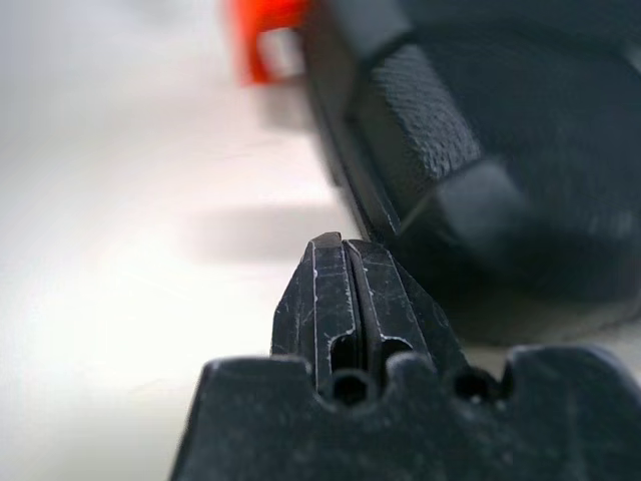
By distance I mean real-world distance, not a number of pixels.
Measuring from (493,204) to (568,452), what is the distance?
0.129 ft

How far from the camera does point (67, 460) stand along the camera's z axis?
0.10 m

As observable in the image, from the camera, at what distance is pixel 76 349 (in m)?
0.11

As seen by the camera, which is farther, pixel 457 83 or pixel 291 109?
pixel 291 109

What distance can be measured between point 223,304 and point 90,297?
0.04 meters

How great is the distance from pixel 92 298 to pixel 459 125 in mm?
105

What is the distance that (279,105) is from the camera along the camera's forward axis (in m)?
0.14

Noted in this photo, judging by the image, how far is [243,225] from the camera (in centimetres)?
12.2

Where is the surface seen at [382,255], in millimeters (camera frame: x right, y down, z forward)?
(15, 4, 89)

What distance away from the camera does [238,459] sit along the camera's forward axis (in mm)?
44

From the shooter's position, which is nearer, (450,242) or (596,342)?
(450,242)

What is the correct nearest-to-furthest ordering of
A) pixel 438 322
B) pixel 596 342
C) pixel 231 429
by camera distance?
pixel 231 429 → pixel 438 322 → pixel 596 342

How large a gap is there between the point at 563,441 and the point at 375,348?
26 millimetres

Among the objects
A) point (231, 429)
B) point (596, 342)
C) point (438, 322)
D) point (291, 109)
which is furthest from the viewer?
point (291, 109)

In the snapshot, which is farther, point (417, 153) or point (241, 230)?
point (241, 230)

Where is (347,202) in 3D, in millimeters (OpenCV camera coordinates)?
(10, -11, 125)

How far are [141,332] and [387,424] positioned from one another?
8.3cm

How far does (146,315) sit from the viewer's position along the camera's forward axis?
11.1cm

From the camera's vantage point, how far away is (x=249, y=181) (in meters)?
0.13

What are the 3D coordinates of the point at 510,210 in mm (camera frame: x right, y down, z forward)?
(33, -5, 68)

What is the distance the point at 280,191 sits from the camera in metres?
0.13

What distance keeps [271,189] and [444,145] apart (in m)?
0.06

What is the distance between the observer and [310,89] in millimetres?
132
